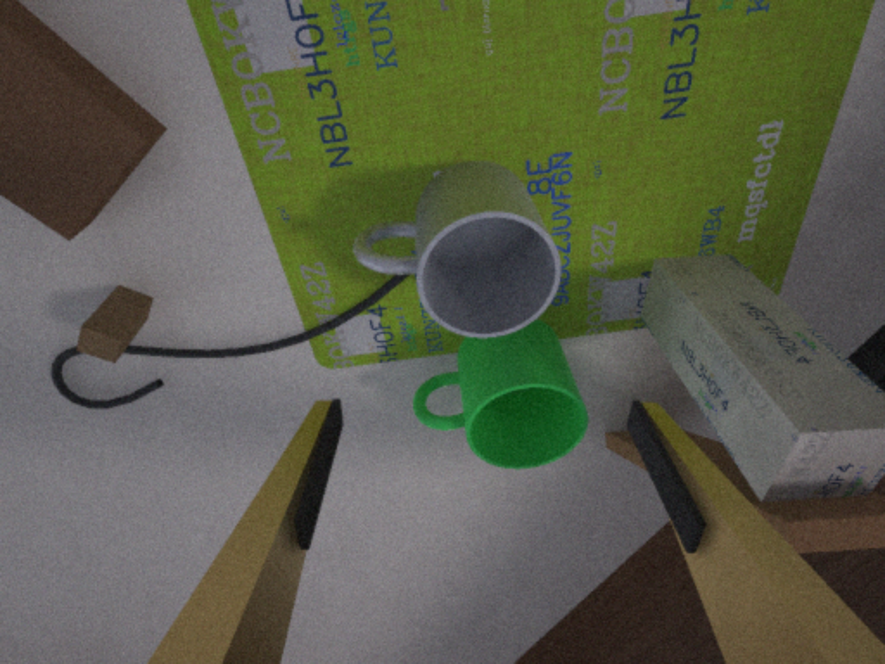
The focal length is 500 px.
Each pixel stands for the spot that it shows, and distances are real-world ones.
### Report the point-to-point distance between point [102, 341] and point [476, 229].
about 24.9 cm

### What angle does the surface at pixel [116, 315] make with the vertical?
about 0 degrees

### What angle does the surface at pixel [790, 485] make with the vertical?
about 90 degrees

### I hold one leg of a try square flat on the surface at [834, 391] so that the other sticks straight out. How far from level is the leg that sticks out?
about 0 degrees

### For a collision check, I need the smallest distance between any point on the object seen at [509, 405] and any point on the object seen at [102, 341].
about 19.6 cm

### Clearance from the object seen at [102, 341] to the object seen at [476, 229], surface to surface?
about 16.2 cm

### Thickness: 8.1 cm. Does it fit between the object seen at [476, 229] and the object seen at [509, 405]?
nope

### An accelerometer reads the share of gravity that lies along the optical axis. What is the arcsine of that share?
about 54 degrees

